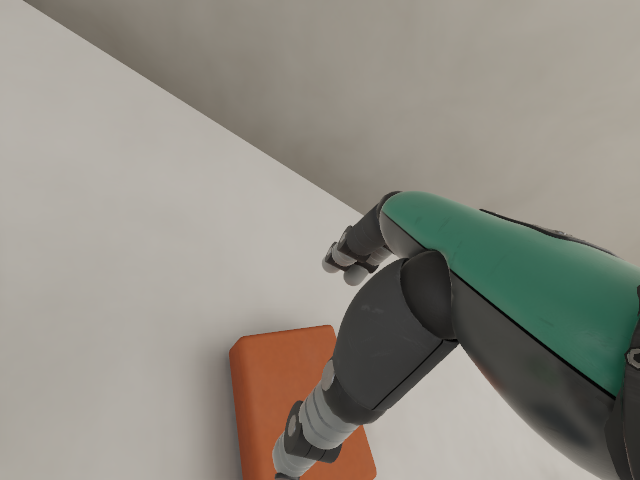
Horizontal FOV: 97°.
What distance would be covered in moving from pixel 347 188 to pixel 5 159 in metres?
1.418

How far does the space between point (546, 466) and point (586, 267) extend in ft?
1.601

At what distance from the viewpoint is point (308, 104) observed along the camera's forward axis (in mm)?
1344

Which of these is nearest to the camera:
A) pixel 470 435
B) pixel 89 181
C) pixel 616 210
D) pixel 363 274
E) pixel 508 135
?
pixel 363 274

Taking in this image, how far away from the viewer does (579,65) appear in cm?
102.3

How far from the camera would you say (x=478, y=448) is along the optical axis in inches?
13.33

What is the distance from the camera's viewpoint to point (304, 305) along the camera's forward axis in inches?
13.25

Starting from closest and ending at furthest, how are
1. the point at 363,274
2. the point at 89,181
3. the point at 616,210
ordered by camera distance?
the point at 363,274, the point at 89,181, the point at 616,210

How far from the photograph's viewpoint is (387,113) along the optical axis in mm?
1286

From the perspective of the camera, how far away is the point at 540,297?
0.208ft

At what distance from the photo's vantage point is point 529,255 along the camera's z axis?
0.072 m

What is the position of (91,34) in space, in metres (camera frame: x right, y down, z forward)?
(-1.111, -0.999, 1.376)

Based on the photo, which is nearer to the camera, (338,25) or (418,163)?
(338,25)

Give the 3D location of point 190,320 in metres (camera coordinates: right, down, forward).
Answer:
(-0.122, 0.076, 0.266)

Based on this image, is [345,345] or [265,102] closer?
[345,345]

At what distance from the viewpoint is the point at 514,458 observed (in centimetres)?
35.6

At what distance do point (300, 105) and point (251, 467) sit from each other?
4.625 ft

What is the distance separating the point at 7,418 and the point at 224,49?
148.3 cm

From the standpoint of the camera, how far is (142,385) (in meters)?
0.222

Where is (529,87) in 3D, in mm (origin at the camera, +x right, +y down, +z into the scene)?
(813, -592, 1099)

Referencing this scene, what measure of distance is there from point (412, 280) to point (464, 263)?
0.056ft

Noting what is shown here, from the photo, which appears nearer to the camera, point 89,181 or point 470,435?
point 89,181

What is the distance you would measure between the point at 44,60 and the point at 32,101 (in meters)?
0.088
